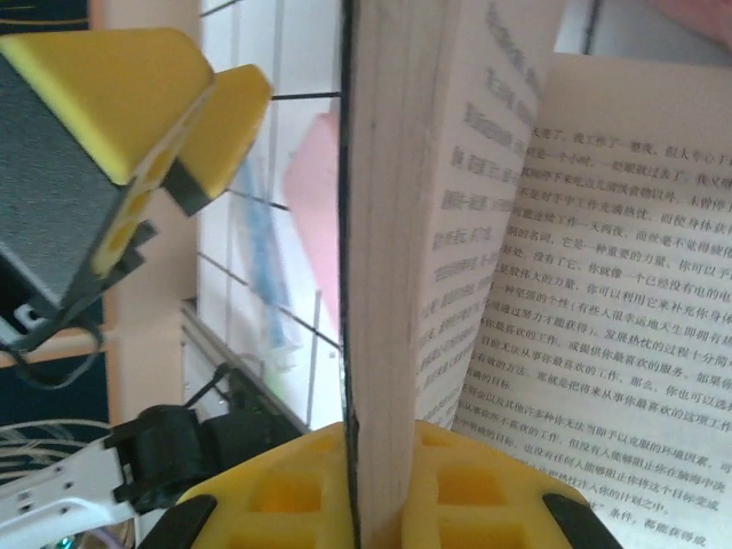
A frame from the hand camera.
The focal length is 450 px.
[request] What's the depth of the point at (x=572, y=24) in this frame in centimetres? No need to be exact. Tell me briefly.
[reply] 20 cm, roughly.
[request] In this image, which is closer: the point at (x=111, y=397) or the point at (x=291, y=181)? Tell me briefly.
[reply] The point at (x=291, y=181) is closer.
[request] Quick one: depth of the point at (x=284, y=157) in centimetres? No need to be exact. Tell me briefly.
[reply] Close to 42 cm.
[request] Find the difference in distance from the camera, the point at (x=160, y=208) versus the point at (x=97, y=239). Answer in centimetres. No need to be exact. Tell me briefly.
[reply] It's 54 cm farther away.
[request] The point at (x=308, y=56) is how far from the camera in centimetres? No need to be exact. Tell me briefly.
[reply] Roughly 38 cm.
